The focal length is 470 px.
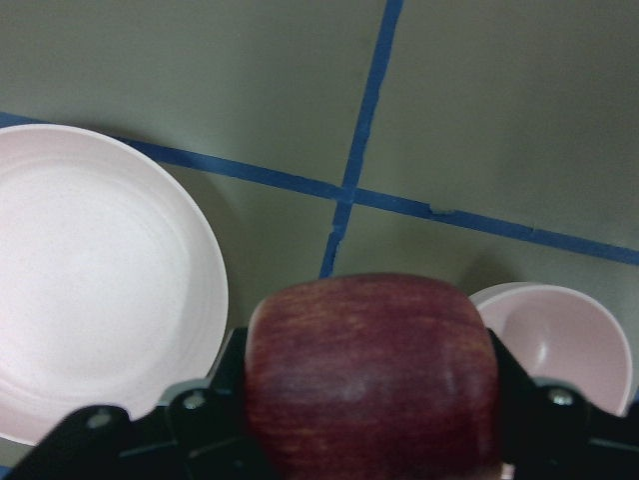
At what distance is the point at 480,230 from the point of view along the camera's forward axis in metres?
0.307

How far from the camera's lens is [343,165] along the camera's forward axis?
29.4 cm

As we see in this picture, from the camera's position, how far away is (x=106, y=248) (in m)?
0.291

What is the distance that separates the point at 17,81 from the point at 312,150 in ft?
0.587

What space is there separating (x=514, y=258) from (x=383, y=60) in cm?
15.4

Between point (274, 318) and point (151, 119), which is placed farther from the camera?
point (151, 119)

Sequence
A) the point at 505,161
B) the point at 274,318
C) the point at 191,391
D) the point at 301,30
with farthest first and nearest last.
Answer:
the point at 505,161 → the point at 301,30 → the point at 274,318 → the point at 191,391

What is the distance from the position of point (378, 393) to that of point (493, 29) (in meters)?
0.253

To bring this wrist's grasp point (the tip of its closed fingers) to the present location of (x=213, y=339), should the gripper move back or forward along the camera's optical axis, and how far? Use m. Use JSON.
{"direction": "forward", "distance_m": 0.126}

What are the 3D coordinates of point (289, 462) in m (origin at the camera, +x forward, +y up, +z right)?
(0.081, -0.039, -0.007)

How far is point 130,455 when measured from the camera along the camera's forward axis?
0.091 m

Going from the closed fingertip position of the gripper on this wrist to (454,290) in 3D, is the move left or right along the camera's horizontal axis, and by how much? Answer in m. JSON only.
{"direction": "right", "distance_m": 0.027}

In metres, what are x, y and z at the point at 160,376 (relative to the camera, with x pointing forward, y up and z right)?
(0.302, -0.090, -0.108)

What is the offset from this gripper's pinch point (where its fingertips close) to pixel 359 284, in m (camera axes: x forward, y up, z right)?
(-0.022, 0.025, -0.002)

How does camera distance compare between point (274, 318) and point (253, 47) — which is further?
point (253, 47)

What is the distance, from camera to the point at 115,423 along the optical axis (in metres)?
0.101

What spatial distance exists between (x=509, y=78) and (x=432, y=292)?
210mm

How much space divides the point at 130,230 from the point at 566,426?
262 millimetres

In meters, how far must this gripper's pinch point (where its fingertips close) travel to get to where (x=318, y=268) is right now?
0.148

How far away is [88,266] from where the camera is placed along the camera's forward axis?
292mm

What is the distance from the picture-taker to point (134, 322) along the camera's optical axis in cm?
30.1

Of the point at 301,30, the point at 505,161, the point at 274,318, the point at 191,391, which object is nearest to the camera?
the point at 191,391

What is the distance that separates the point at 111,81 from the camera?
278 millimetres

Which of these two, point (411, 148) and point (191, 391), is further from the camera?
point (411, 148)

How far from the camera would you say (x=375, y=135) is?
0.292 metres

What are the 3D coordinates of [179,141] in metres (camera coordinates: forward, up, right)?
(0.286, 0.059, -0.091)

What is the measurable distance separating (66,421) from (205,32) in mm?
237
